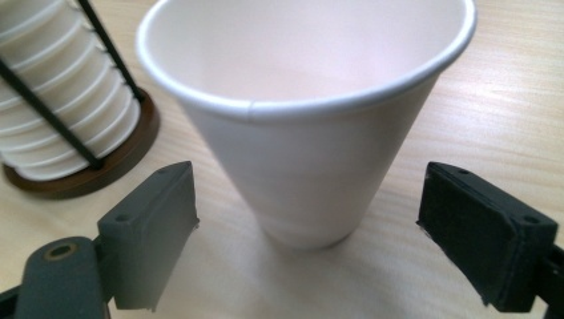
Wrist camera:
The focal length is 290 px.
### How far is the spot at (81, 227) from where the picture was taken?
169mm

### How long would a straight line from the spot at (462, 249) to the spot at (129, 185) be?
181mm

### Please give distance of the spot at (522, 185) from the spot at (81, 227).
249mm

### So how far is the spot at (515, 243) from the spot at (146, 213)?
84mm

